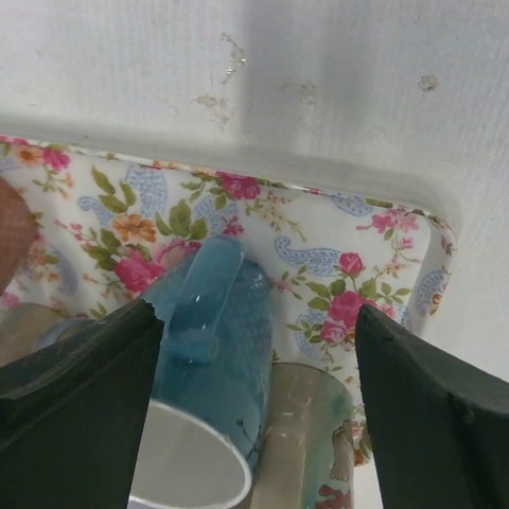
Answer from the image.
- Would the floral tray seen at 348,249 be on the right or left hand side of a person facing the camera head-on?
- left
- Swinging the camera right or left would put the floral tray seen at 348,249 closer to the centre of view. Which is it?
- right
